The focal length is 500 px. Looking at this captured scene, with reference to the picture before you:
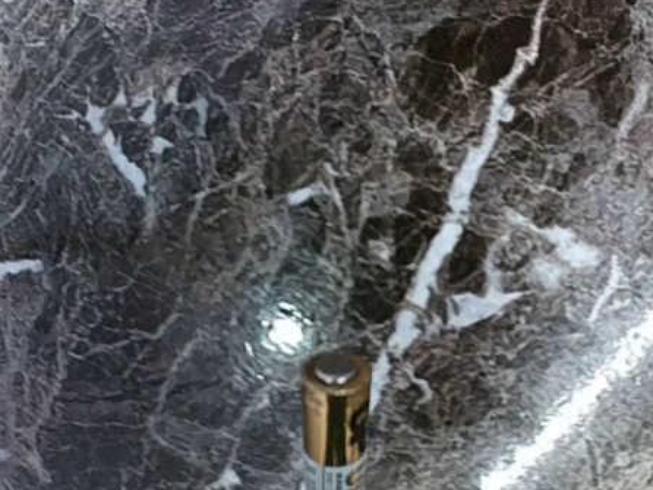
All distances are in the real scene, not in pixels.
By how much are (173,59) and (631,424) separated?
0.173 meters

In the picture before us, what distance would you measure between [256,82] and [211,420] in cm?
10.4

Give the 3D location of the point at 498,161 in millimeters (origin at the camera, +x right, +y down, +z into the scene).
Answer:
(44, -22, 123)

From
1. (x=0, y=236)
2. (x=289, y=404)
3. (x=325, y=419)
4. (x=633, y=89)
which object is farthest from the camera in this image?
(x=0, y=236)

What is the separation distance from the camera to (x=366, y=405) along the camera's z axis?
7.1cm

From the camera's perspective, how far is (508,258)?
4.86 inches

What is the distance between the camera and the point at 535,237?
121 mm

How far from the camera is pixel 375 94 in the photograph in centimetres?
12.9

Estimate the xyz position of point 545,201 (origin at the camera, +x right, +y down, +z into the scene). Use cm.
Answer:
(5.6, -1.2, 12.0)

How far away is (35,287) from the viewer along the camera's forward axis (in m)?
0.166

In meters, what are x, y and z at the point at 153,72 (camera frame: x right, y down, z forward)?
(-0.055, -0.055, 0.146)

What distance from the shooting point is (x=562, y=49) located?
0.115 metres

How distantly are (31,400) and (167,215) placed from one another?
0.339 ft

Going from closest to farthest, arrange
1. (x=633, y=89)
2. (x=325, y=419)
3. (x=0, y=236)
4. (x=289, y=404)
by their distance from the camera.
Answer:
(x=325, y=419)
(x=633, y=89)
(x=289, y=404)
(x=0, y=236)

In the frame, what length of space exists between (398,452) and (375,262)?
0.055 m

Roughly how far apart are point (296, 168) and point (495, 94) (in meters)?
0.057

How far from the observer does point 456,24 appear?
0.122 meters

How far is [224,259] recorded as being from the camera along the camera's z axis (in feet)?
0.472

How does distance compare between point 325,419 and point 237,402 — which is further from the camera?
point 237,402

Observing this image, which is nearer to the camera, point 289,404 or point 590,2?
point 590,2

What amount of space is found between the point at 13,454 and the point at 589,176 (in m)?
0.243

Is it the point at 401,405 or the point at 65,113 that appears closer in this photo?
the point at 401,405

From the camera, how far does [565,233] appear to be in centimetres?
11.9
